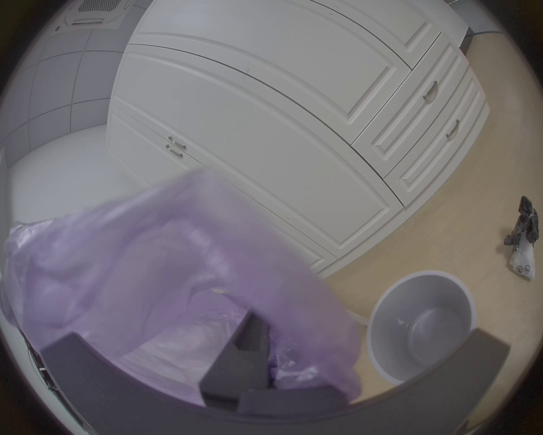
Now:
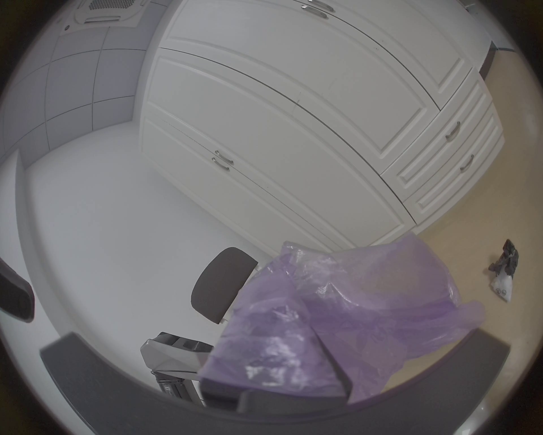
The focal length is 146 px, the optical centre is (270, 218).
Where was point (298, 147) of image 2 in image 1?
[250, 120]
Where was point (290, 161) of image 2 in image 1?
[243, 137]
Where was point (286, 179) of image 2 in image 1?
[240, 159]
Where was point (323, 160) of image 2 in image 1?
[279, 132]
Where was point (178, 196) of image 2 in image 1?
[139, 193]
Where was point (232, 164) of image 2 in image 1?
[185, 150]
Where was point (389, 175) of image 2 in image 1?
[363, 144]
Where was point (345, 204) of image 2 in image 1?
[313, 184]
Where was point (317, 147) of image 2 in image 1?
[271, 118]
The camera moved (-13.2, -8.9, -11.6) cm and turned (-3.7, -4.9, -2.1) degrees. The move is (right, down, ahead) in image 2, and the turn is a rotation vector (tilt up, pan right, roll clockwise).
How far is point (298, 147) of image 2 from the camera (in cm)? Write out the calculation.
In image 1: (250, 120)
Lens distortion: too large to triangulate
Estimated depth ≈ 55.6 cm
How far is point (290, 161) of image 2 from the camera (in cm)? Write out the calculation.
In image 1: (243, 137)
Lens distortion: too large to triangulate
Estimated depth ≈ 60.0 cm
